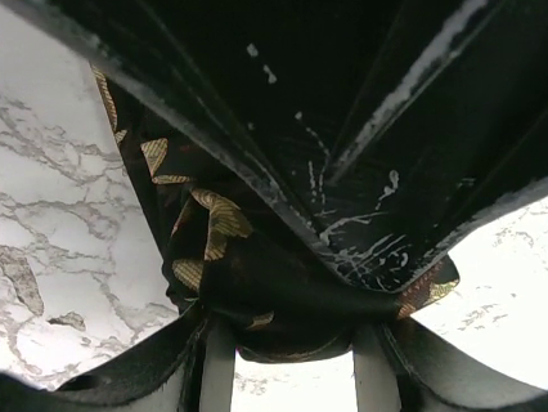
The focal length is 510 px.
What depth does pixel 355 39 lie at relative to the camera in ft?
0.171

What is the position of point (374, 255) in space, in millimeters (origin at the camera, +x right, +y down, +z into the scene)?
(18, 9, 87)

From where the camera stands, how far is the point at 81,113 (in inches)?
5.59

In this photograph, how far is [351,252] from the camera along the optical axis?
87 mm

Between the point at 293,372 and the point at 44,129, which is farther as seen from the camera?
the point at 293,372

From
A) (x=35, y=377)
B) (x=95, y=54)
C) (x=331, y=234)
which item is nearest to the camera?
(x=95, y=54)

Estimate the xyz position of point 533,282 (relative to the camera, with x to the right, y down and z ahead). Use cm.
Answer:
(9.7, 2.9, 18.2)

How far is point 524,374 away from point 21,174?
199mm

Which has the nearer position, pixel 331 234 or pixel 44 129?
pixel 331 234

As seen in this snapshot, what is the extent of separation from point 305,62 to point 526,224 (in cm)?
14.6

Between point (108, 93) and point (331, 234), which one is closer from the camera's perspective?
point (331, 234)

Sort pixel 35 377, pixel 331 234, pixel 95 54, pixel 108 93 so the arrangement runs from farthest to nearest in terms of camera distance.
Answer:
1. pixel 35 377
2. pixel 108 93
3. pixel 331 234
4. pixel 95 54

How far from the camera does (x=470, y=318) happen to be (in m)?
0.186

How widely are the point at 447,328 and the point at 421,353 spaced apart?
112 mm

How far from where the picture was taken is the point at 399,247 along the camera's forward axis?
8.4cm

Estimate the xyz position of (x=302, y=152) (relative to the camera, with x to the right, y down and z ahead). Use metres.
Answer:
(0.004, -0.007, 0.069)

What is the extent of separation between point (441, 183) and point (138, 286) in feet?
0.394

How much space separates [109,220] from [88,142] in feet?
0.081

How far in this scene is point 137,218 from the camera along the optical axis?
0.511 ft

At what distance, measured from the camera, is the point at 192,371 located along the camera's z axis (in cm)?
8.2

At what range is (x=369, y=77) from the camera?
5.5cm

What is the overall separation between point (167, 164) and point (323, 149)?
2.92 inches

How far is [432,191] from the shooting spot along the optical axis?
0.072 metres
